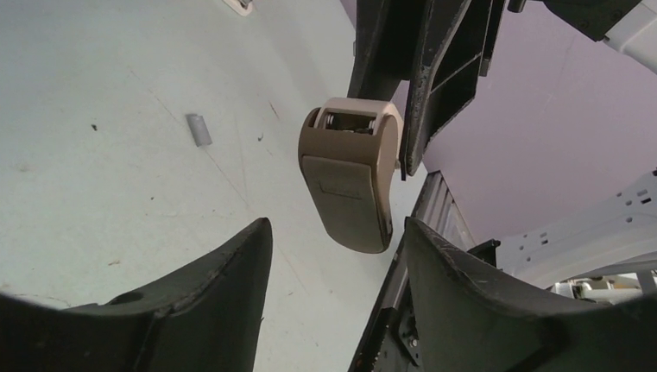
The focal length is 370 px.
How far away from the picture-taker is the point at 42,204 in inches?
8.90

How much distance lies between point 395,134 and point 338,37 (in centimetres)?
51.8

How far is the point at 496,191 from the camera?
760mm

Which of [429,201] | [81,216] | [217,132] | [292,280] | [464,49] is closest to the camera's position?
[464,49]

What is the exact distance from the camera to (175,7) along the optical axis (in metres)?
0.347

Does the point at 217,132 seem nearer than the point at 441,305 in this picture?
No

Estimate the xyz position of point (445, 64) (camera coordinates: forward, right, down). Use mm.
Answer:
(175, 56, -58)

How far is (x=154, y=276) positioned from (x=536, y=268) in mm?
389

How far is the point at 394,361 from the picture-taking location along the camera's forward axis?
0.463 m

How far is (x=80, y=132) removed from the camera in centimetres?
25.4

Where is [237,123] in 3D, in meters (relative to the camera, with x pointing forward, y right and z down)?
(0.369, -0.089, -0.062)

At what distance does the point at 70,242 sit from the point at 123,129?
0.289 feet

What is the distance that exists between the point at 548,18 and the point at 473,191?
0.350m

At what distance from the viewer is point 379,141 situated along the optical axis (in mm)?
110

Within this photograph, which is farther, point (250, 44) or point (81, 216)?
point (250, 44)

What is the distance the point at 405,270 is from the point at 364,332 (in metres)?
0.141

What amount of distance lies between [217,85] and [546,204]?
676 mm

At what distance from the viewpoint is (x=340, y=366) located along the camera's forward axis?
1.281 feet

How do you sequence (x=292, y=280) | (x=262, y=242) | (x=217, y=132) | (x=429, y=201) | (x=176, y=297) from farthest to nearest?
1. (x=429, y=201)
2. (x=292, y=280)
3. (x=217, y=132)
4. (x=262, y=242)
5. (x=176, y=297)

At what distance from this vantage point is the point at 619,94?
0.588m

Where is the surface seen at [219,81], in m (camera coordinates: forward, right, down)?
(0.365, -0.106, -0.103)

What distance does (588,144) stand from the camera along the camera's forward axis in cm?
64.5
